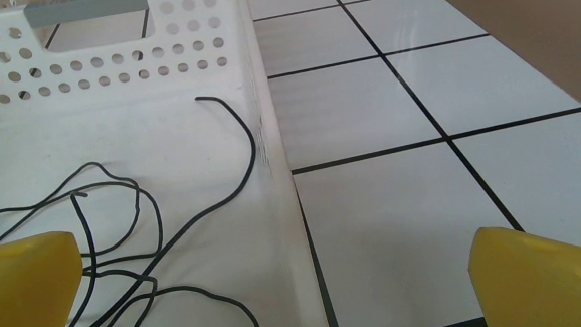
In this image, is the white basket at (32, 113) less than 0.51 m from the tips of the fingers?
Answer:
Yes
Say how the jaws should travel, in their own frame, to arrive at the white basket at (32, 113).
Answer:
Left: 0.175 m / down: 0.062 m / forward: 0.188 m
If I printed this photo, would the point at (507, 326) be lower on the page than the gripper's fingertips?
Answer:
Yes
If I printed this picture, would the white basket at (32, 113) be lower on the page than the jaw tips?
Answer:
No
